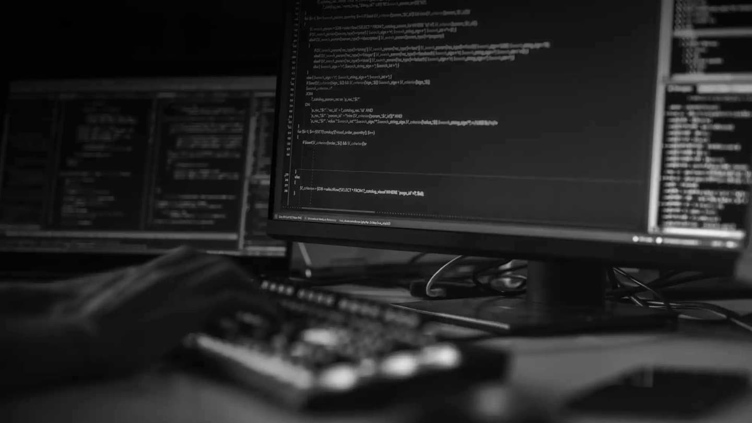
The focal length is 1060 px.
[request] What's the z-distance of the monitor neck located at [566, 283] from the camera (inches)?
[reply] 38.9 in
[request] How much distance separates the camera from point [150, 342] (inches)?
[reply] 29.6 in
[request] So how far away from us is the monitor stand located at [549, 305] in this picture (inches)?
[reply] 38.9 in
